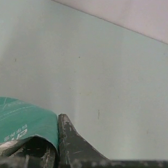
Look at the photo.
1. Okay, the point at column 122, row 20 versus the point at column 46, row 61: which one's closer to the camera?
Going with the point at column 46, row 61.
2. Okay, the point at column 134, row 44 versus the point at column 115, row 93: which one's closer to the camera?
Going with the point at column 115, row 93.
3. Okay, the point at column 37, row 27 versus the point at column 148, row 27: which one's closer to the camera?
Going with the point at column 37, row 27.
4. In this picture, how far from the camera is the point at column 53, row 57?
Roughly 598 mm.
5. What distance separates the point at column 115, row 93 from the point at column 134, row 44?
About 200 mm apart.
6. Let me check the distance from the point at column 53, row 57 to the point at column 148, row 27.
Around 333 mm.
